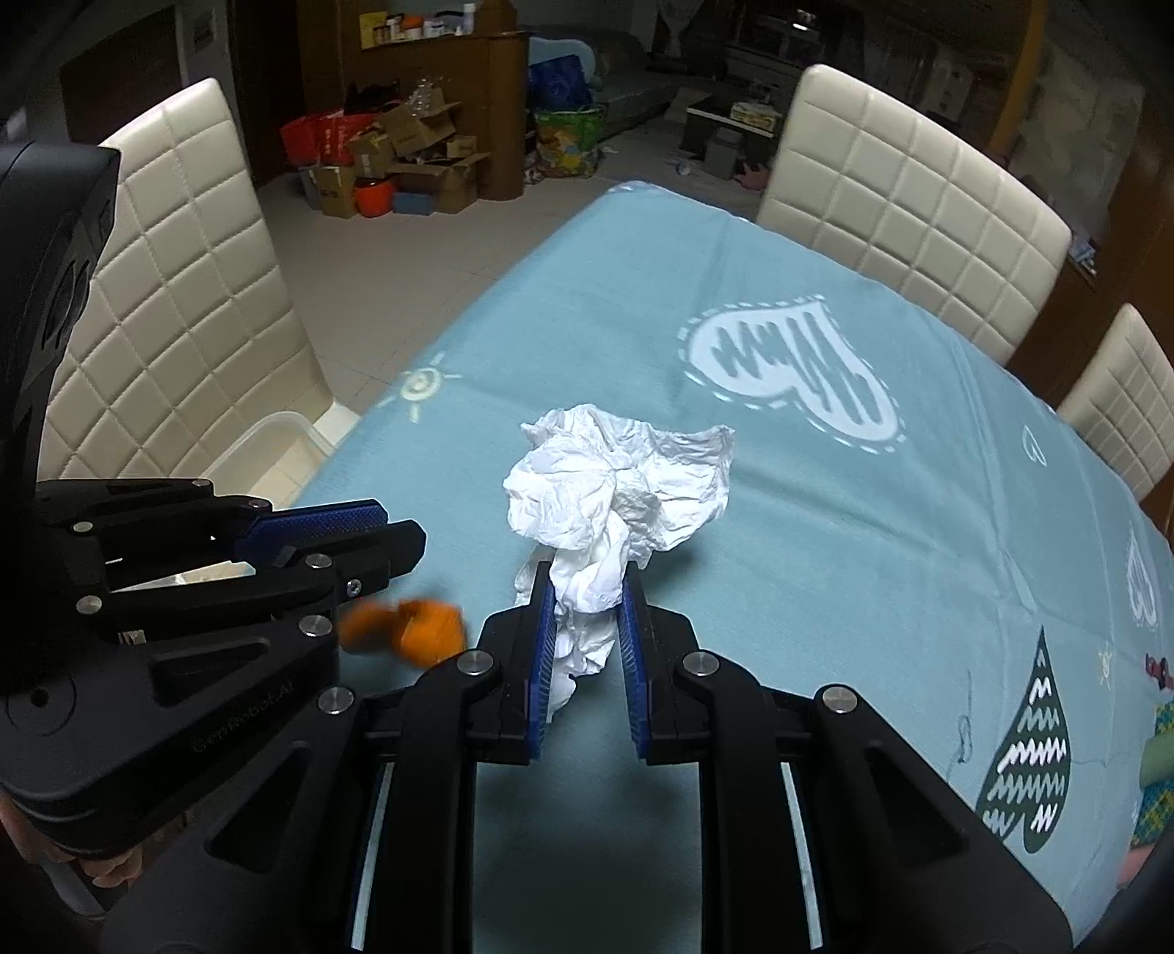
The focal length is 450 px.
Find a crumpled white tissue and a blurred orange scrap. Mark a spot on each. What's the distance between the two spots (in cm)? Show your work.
Crumpled white tissue: pixel (624, 485), depth ≈ 11.9 cm
Blurred orange scrap: pixel (412, 628), depth ≈ 14.8 cm
Offset in the image plane ≈ 9.0 cm
Depth offset = 14.8 - 11.9 = 2.9 cm
Total distance = √(offset in the image plane² + depth offset²) = √(9.0² + 2.9²) = 9.5 cm
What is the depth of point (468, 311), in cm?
27.2
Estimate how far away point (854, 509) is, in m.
0.213
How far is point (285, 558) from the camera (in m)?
0.096
